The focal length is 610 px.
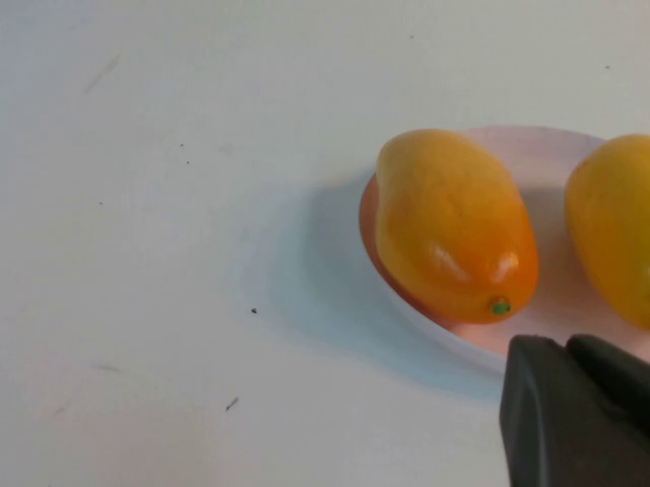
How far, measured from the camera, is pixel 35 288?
30.4 centimetres

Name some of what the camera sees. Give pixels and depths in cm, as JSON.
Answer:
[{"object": "orange fruit", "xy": [452, 222], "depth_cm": 24.3}]

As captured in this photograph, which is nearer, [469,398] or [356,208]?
[469,398]

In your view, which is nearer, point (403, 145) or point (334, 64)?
point (403, 145)

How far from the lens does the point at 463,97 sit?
1.406ft

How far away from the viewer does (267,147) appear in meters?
0.390

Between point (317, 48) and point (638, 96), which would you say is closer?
point (638, 96)

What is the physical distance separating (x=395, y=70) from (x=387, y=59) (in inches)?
0.81

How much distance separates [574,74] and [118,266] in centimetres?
34.4

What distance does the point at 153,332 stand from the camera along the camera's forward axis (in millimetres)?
279

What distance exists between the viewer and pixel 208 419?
245 millimetres

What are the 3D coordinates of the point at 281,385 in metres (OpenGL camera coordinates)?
(-0.016, -0.056, -0.256)

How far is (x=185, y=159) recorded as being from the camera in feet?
1.260

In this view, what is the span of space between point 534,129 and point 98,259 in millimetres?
258

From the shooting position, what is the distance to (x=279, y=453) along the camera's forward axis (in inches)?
9.18

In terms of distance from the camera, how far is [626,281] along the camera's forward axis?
0.245 m

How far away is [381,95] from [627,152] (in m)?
0.196

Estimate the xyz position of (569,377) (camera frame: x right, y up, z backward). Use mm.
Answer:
(36, -19, -91)
